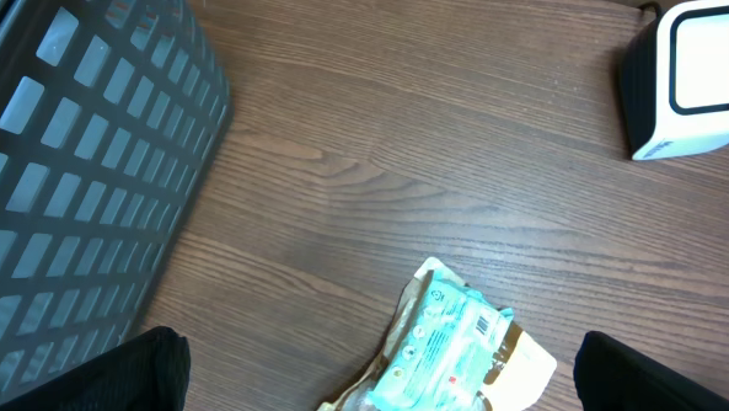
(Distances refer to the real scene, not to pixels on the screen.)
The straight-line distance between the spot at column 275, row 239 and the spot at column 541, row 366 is 28.4 cm.
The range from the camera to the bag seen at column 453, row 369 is 33.0 cm.
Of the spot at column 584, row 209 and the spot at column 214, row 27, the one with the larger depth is the spot at column 214, row 27.
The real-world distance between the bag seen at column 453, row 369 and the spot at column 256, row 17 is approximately 41.9 cm.
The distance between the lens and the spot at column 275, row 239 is 40.9 cm.
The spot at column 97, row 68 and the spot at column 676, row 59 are 43.2 cm apart.
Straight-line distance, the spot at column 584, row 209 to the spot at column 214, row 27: 44.5 cm.
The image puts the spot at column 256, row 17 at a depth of 45.4 cm.
